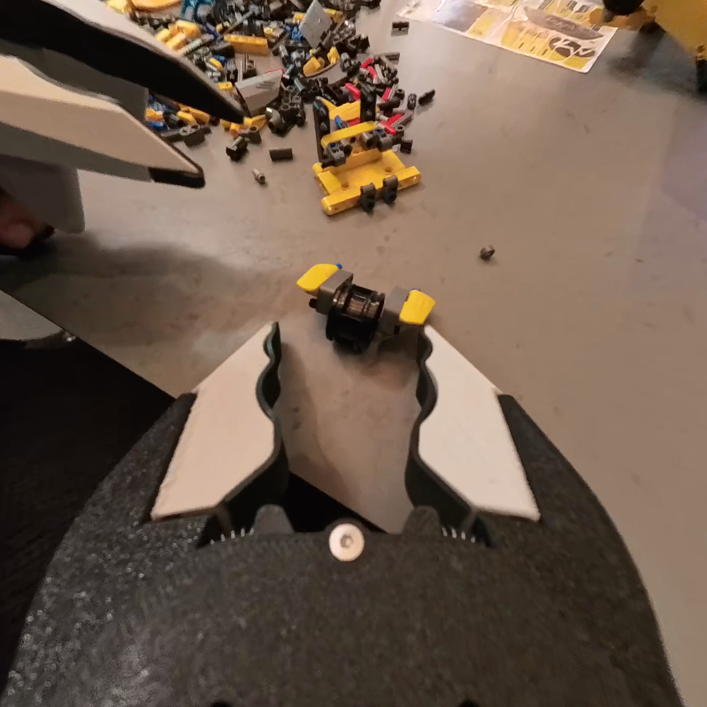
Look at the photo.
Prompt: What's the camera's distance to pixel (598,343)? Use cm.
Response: 15.8 cm

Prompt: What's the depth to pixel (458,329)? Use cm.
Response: 16.1 cm

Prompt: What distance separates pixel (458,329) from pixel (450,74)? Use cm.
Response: 25.0 cm

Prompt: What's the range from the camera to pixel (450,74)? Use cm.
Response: 25.7 cm

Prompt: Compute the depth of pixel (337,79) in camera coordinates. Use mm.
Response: 243 mm

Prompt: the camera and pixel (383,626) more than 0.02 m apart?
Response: Yes

